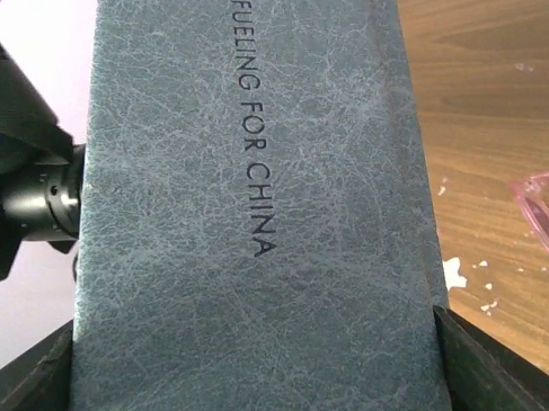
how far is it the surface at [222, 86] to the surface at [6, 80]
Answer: Roughly 170 mm.
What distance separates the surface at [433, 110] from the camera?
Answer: About 437 mm.
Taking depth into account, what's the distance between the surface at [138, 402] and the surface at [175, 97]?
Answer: Roughly 57 mm.
